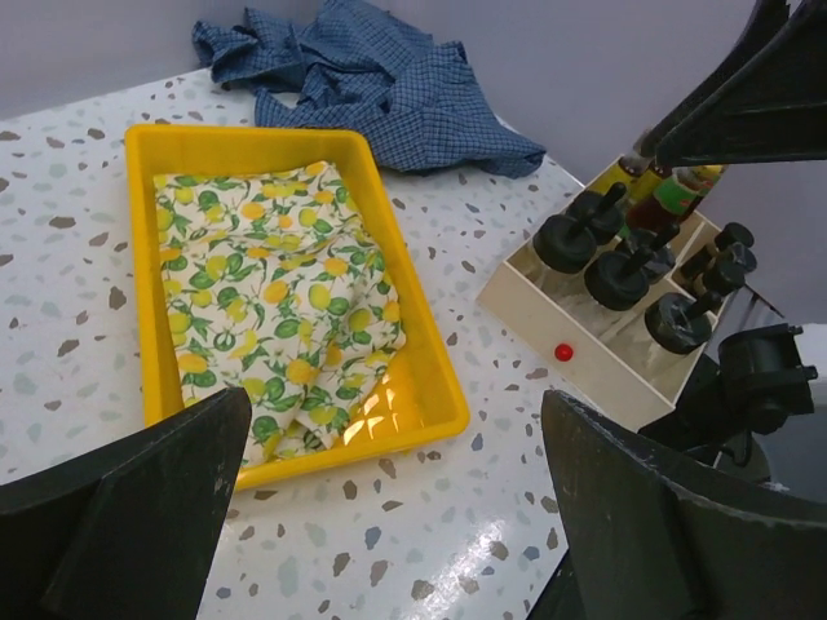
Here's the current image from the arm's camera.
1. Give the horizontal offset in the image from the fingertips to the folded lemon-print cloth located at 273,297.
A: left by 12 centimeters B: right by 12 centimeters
A
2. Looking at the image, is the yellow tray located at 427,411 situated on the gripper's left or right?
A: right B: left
A
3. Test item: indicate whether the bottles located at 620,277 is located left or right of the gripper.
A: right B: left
A
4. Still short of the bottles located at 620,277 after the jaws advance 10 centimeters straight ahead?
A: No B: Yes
B
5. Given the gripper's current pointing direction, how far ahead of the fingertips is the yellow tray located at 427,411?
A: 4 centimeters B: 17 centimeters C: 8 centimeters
B
